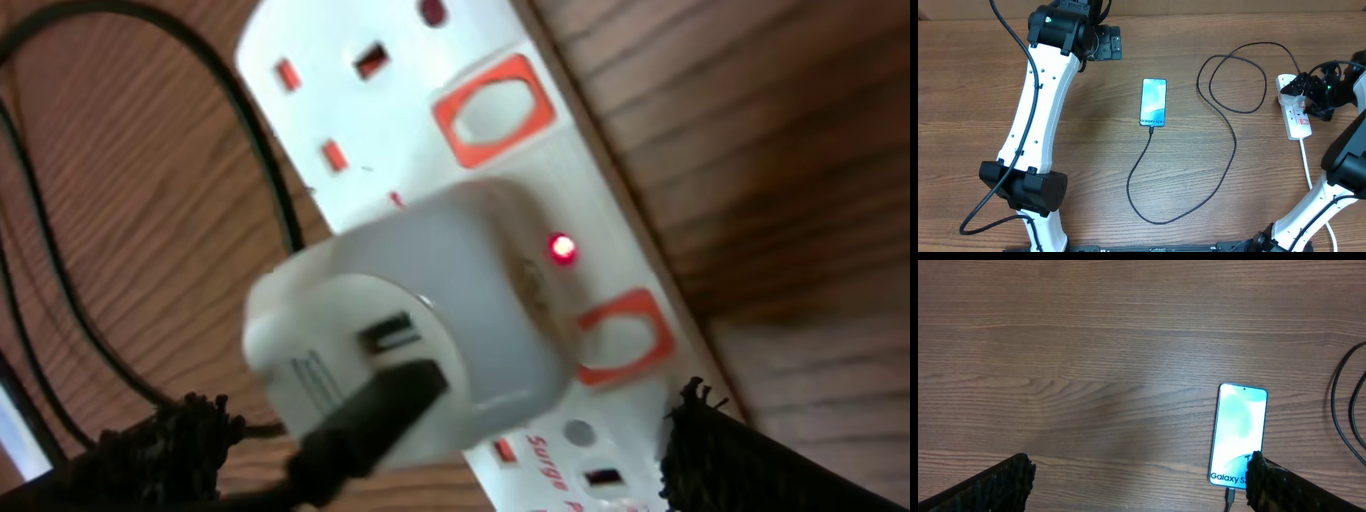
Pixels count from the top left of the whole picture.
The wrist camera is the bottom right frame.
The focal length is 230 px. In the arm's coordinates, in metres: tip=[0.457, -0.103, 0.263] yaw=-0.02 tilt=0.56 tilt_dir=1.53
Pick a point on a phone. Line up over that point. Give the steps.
Phone: pixel (1240, 434)
Where the gripper would land: (1139, 424)
Error right in the image ≈ 0.154 m
Error up in the image ≈ -0.014 m
Image right, in the arm's axes = (cos(yaw), sin(yaw)) = (cos(-0.02), sin(-0.02)) = (1.000, -0.020)
Image up, in the arm's axes = (-sin(yaw), cos(yaw)) = (0.020, 1.000)
Move = error right × image right + error up × image up = 0.154 × (1.000, -0.020) + (-0.014) × (0.020, 1.000) = (0.154, -0.017) m
Goal = tip + move = (0.457, -0.103) + (0.154, -0.017) = (0.611, -0.120) m
Length of the move = √(0.154² + (-0.017)²) = 0.155 m
Lined up before moving (within 0.02 m)? 0.155 ≥ 0.02, so no
